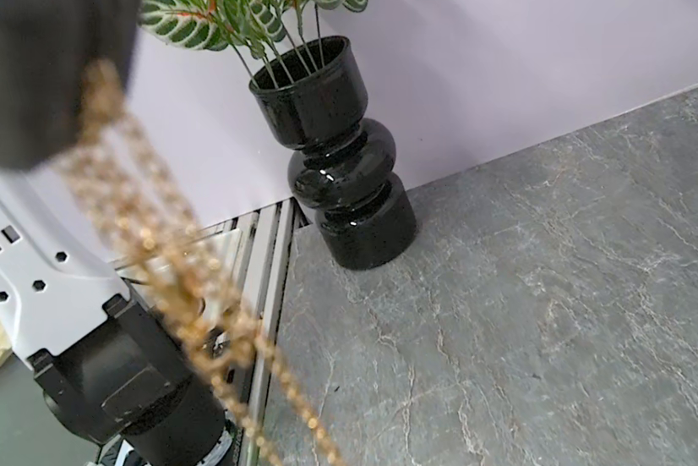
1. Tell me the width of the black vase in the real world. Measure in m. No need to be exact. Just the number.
0.10
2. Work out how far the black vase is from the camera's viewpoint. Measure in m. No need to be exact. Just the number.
0.44
